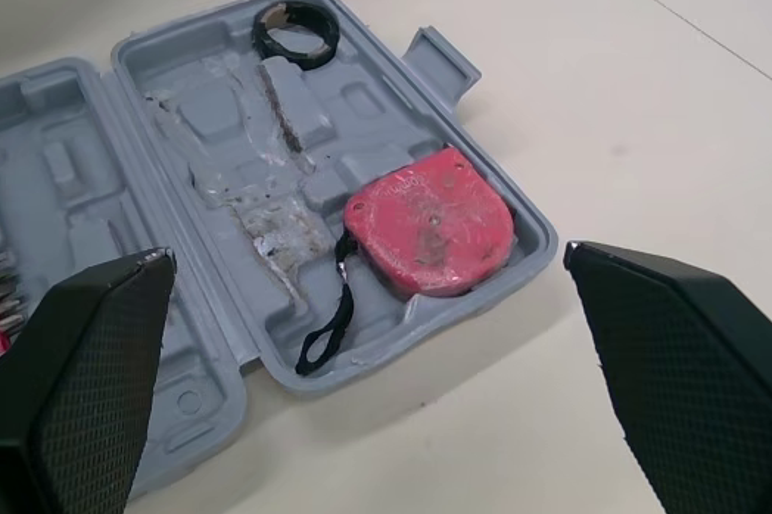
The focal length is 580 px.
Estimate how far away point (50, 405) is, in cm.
6.0
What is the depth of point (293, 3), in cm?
30.8
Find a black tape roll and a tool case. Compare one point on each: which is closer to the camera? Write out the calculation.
Black tape roll: at (314, 16), depth ≈ 30.8 cm
Tool case: at (156, 149), depth ≈ 25.1 cm
Compare the depths: 25.1 < 30.8
Answer: tool case
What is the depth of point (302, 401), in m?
0.203
